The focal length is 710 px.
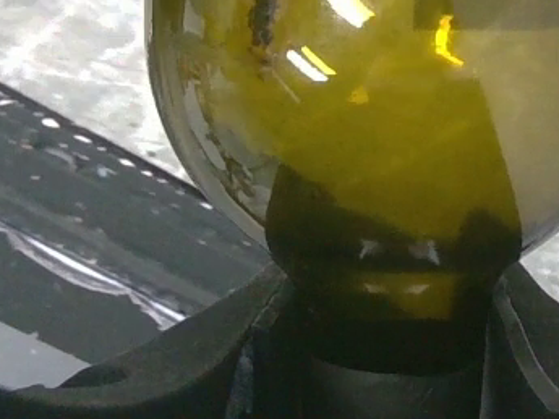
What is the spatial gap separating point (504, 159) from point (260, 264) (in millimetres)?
281

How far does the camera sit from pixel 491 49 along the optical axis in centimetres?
7.3

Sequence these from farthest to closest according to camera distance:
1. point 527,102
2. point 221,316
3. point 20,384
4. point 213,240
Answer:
point 20,384, point 213,240, point 221,316, point 527,102

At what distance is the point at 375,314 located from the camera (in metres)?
0.10

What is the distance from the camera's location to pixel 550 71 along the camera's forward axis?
75 mm

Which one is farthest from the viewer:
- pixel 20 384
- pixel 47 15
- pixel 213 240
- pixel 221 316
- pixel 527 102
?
pixel 20 384

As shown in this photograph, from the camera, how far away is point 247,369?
0.09 metres

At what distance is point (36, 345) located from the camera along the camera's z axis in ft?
1.33

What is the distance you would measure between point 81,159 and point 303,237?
27.8 cm

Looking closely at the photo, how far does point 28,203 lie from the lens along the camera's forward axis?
0.37 m

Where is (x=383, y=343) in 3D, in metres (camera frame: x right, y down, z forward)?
(0.015, 0.019, 0.098)

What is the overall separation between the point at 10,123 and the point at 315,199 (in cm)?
29.8

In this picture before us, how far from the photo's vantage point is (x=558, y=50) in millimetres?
74

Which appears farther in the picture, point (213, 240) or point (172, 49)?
point (213, 240)

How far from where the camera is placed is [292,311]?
107 millimetres

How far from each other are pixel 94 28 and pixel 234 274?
0.13m

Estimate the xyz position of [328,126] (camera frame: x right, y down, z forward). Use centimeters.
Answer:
(0.6, -1.0, 8.1)

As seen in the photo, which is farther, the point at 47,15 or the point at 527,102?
the point at 47,15

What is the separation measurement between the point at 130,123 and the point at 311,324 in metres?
0.25

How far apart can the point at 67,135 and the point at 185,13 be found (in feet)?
0.90

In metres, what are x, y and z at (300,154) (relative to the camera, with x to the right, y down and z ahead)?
(0.003, -0.007, 0.085)

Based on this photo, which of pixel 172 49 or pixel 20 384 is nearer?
pixel 172 49

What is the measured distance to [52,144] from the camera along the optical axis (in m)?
0.36
